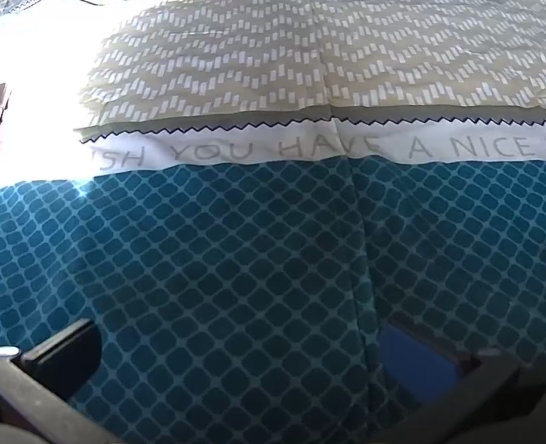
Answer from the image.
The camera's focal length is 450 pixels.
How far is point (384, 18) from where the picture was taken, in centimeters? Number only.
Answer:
37.5
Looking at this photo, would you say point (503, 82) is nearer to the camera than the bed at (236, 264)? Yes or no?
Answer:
no
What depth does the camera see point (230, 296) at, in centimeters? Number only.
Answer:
19.6
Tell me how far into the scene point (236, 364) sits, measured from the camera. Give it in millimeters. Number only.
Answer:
175
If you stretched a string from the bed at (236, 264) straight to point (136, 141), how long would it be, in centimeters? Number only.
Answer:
12.0
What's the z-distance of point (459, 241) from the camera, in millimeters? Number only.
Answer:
209
